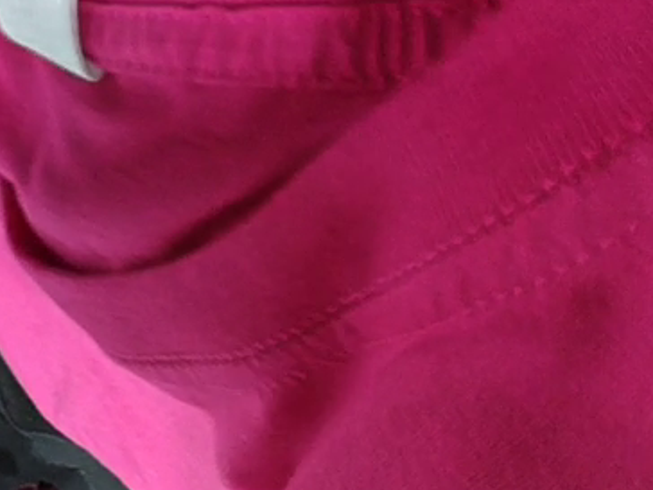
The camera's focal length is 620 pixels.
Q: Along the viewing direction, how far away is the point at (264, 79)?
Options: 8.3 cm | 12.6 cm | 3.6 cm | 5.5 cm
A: 8.3 cm
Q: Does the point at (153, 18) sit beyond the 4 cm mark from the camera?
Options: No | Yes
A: Yes
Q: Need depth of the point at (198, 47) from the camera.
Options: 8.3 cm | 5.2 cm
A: 8.3 cm
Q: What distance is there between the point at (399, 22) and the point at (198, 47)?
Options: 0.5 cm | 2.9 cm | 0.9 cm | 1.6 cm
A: 2.9 cm
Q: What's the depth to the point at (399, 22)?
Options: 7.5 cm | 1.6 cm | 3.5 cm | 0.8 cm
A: 7.5 cm
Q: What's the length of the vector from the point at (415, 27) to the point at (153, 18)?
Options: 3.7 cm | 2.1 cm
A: 3.7 cm
